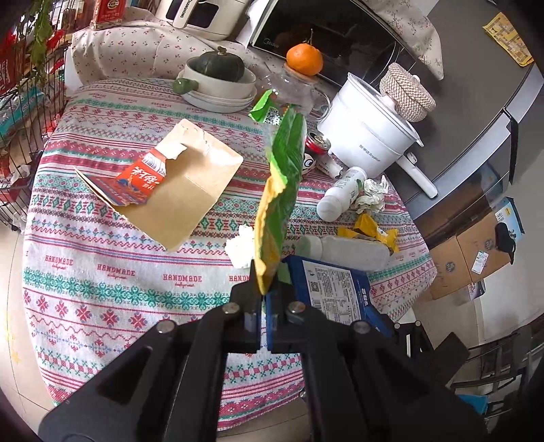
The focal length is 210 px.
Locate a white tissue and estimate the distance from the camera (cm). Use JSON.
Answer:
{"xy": [240, 247], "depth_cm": 22.2}

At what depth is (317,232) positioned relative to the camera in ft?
1.042

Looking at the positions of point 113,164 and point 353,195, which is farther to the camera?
point 353,195

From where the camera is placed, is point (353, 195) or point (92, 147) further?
point (353, 195)

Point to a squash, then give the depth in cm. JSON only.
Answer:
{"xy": [220, 65], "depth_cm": 31.3}

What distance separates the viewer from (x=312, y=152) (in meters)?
0.305

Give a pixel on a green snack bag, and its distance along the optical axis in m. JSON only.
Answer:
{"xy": [284, 177], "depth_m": 0.086}

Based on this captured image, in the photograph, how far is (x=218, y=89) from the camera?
0.318 meters

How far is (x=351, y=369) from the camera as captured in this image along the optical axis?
0.053 m

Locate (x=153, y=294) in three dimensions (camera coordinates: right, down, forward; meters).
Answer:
(-0.105, 0.077, 0.170)

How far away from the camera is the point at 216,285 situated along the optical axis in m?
0.208

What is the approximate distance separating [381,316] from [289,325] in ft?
0.598

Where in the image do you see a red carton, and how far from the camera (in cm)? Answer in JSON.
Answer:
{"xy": [170, 184], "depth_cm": 24.6}

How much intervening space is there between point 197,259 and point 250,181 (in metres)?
0.148

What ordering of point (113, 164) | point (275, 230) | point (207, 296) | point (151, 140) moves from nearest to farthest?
point (275, 230)
point (207, 296)
point (113, 164)
point (151, 140)

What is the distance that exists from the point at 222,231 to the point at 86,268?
164mm

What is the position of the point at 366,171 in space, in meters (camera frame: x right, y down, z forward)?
(0.242, -0.101, 0.442)

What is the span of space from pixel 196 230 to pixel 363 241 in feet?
0.764

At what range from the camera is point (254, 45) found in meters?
0.369

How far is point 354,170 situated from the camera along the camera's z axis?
1.269 ft

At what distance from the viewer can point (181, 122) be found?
0.266 m
